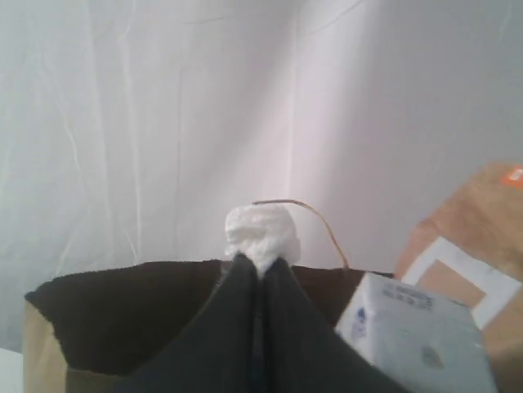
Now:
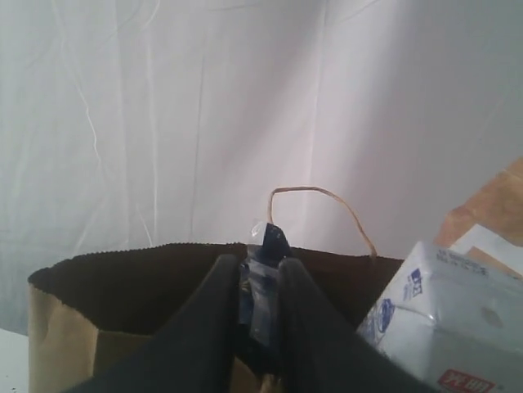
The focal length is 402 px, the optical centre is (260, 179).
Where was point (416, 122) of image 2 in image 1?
[390, 129]
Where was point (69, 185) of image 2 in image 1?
[51, 199]
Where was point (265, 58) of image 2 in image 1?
[242, 70]
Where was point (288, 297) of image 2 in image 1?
on the gripper
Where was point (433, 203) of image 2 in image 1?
[409, 207]
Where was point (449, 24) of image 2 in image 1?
[418, 35]
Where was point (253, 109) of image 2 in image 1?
[232, 120]
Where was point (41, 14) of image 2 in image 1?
[16, 29]
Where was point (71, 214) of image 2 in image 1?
[54, 228]
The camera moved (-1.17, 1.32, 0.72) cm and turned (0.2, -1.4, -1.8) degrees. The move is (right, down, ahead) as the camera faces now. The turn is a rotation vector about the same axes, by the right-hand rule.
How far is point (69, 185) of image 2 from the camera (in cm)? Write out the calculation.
Match in image 1: (51, 199)
Lens distortion: small
Without the rotation = (51, 199) rotated by (-0.2, 1.4, 1.8) degrees = (63, 194)
Parallax in y = 194 − 185 = 9 px, too small to triangulate
Estimated depth ≈ 58.0 cm
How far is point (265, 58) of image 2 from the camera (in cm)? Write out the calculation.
Match in image 1: (242, 70)
Lens distortion: small
Without the rotation = (242, 70) rotated by (-0.2, 1.4, 1.8) degrees = (255, 71)
Parallax in y = 71 − 58 = 13 px
Pixels from centre = 71 − 179 = -108 px
Depth = (focal length × move down − pixels from centre × move ahead) ÷ parallax = (402 × 1.32 − (-108) × 0.72) ÷ 13 = (530.64 − (-77.76)) ÷ 13 = 608.4 ÷ 13 = 46.8 cm
